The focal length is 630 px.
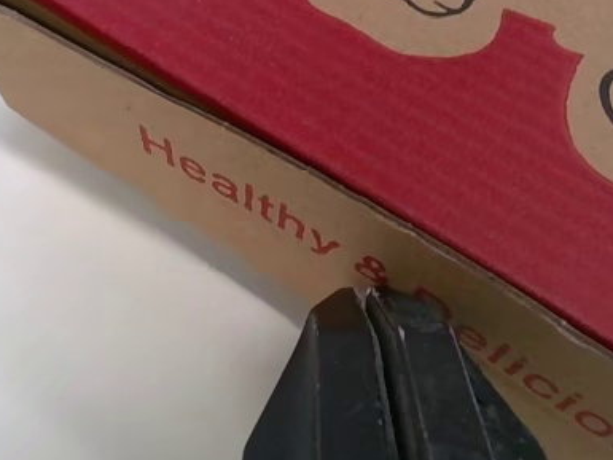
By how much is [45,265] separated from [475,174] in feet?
0.299

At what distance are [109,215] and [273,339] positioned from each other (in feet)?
0.151

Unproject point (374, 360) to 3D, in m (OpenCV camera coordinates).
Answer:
(0.008, 0.015, 0.073)

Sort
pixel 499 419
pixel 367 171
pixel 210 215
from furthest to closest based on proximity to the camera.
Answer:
pixel 210 215 > pixel 367 171 > pixel 499 419

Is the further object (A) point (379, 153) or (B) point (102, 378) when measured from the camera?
(B) point (102, 378)

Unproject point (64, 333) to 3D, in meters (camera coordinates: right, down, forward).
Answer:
(-0.049, 0.021, 0.127)

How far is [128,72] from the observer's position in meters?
0.100

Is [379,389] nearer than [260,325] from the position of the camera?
Yes

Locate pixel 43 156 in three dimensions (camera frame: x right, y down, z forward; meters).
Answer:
(-0.060, -0.017, 0.145)

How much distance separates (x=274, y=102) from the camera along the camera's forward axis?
0.095 metres

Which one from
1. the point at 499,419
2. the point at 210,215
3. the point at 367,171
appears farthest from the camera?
the point at 210,215

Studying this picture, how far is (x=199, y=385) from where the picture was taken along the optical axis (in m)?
0.124

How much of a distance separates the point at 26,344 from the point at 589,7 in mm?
122

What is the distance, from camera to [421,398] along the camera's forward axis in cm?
6.5

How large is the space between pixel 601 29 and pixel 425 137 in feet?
0.132

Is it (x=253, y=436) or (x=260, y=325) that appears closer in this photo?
(x=253, y=436)

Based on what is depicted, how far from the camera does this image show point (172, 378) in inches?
4.89

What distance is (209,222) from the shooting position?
122mm

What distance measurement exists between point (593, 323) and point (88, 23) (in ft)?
0.283

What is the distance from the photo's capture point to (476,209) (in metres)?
0.089

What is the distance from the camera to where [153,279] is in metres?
0.134

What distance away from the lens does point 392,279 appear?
0.317 feet

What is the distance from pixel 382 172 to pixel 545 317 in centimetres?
2.9
